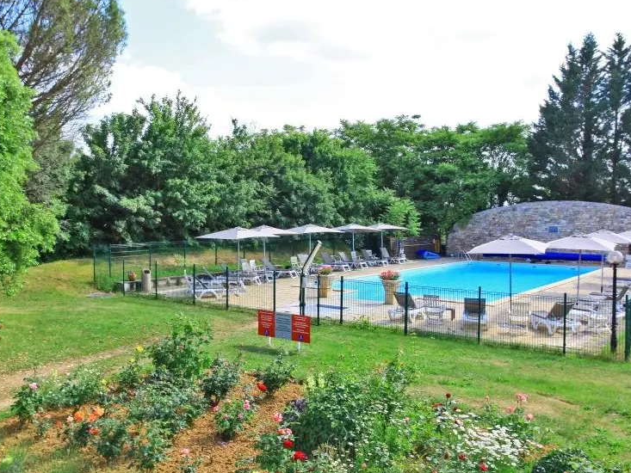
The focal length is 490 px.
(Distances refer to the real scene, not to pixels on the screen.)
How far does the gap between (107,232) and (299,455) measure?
20.0 meters

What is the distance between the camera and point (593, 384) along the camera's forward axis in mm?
7517

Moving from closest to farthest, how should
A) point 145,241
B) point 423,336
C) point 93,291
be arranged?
1. point 423,336
2. point 93,291
3. point 145,241

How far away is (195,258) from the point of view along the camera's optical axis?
853 inches

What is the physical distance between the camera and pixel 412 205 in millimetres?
31832

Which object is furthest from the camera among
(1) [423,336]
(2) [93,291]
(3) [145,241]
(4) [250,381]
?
(3) [145,241]

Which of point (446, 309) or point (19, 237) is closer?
point (19, 237)

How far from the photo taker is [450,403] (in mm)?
5637

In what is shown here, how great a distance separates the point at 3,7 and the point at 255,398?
1517 cm

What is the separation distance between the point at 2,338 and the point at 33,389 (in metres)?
5.44

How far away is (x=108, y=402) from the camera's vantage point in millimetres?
5202

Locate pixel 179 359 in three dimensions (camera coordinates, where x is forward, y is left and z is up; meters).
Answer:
(5.99, 1.67, -1.51)

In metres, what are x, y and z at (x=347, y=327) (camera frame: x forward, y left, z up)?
(11.50, -0.73, -2.11)

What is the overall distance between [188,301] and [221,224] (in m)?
10.3

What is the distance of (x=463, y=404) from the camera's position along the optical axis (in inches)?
237

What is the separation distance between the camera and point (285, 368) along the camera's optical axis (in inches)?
246

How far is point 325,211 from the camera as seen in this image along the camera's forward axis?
27642mm

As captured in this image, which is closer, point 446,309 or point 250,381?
point 250,381

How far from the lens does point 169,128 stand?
2219cm

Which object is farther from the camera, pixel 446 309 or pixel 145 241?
pixel 145 241

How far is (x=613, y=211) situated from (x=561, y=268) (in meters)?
5.53

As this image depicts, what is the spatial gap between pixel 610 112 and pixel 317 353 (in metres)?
36.6

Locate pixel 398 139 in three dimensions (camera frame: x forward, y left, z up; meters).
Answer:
(35.69, -5.88, 6.93)
